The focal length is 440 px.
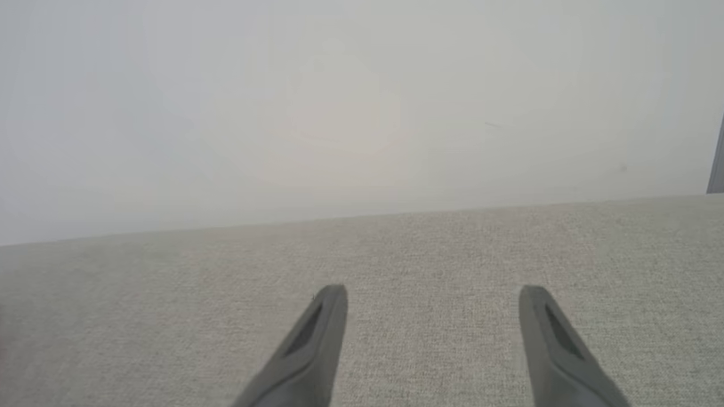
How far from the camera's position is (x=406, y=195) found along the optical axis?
0.522 metres

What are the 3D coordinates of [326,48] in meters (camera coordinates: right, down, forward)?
(-0.034, -0.157, 0.465)

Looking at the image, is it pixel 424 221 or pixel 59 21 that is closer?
pixel 424 221

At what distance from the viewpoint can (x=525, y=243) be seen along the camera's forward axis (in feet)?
0.908

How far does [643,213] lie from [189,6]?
1.512 ft

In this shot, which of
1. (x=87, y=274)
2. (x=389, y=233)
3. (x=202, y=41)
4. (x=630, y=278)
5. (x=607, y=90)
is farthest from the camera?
(x=202, y=41)

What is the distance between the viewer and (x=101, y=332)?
0.931 ft

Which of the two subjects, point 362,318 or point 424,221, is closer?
point 362,318

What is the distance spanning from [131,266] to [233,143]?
20.8cm

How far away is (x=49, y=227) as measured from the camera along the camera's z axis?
649mm

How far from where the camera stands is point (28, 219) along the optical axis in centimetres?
65.1

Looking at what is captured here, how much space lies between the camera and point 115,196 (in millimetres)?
602

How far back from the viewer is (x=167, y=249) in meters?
0.381

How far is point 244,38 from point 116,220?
0.309 metres

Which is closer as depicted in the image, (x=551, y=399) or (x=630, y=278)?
(x=551, y=399)

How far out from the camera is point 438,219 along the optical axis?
0.334 m

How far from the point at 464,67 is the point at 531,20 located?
77 millimetres

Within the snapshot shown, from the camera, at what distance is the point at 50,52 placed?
1.736ft

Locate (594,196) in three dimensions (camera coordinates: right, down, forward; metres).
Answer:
(0.267, -0.008, 0.477)

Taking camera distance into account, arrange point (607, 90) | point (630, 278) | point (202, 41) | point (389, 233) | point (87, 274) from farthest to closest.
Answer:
point (202, 41) → point (607, 90) → point (87, 274) → point (389, 233) → point (630, 278)

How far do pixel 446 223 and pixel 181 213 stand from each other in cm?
39.3

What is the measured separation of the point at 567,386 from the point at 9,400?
0.288 m

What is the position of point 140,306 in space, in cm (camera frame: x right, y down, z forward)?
(-14.0, 6.6, 30.1)
